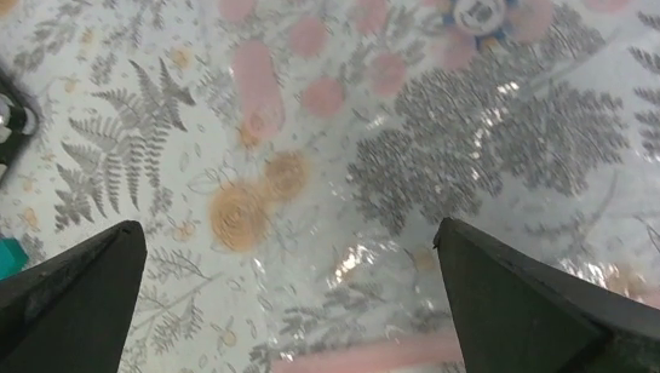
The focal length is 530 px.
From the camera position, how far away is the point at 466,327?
0.133m

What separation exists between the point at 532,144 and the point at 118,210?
279 mm

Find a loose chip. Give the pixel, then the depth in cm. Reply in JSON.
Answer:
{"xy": [481, 7], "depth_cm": 29.2}

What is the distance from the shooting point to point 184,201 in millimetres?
352

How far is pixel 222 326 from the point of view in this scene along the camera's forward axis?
33.6cm

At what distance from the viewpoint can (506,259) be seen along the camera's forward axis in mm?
114

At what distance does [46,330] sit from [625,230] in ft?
0.843

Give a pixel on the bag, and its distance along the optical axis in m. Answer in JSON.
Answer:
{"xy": [454, 114], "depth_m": 0.293}

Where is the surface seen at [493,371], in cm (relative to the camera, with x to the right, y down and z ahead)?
(3.5, 4.0, 11.6)

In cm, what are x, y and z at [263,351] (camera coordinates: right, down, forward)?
(-4.2, 10.2, 32.4)

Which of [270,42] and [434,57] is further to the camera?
[270,42]

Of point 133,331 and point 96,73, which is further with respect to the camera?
point 96,73

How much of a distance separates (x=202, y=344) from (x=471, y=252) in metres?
0.256

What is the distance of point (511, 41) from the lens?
0.936ft

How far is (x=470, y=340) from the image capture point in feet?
0.428

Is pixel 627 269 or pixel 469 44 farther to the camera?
pixel 469 44

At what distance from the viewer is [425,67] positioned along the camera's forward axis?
301 mm

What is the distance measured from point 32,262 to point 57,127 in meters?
0.109

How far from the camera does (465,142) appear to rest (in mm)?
290
